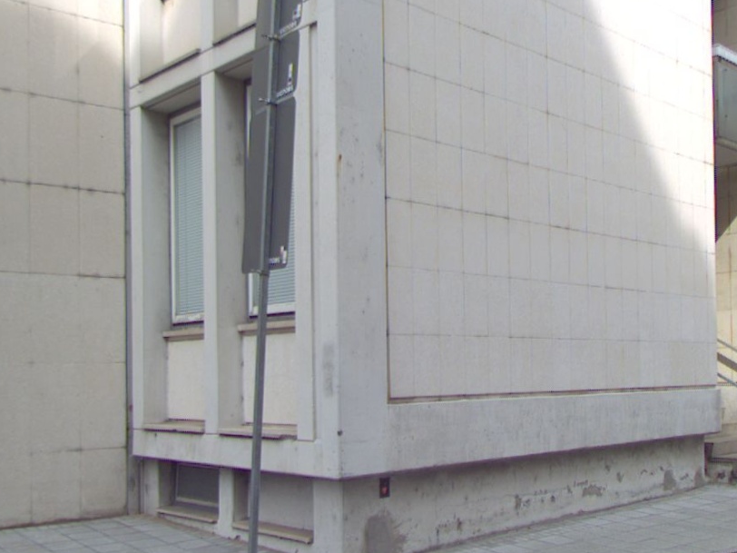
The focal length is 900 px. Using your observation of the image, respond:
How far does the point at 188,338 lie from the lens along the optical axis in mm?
8484

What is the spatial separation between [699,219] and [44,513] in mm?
7556

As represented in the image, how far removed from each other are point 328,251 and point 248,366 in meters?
1.61

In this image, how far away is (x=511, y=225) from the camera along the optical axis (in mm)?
7948

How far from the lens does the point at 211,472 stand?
8186 millimetres

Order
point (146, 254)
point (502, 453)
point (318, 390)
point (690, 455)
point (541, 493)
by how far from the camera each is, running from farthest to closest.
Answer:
point (690, 455), point (146, 254), point (541, 493), point (502, 453), point (318, 390)

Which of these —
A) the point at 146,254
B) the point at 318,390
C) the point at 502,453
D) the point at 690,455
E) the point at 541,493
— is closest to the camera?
the point at 318,390

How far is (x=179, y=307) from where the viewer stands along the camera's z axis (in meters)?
8.77

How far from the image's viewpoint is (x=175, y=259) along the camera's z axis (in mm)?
8763

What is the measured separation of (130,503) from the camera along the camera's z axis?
8.65 m

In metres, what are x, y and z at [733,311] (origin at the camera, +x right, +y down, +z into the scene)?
(5.06, 0.47, 12.41)

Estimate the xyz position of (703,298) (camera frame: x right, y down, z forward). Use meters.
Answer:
(3.82, 0.25, 10.24)

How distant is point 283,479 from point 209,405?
0.90 m

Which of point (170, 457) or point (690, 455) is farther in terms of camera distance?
point (690, 455)

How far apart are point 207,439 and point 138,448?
126 centimetres

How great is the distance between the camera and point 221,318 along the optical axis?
7.70 m

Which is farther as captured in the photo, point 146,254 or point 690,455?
point 690,455

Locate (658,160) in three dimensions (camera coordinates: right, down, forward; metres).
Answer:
(3.10, -1.18, 9.73)

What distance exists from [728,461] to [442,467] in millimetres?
4931

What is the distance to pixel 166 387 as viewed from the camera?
28.6 ft

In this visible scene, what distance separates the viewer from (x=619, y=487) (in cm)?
903

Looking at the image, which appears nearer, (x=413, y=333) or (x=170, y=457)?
(x=413, y=333)

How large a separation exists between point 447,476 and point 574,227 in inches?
106
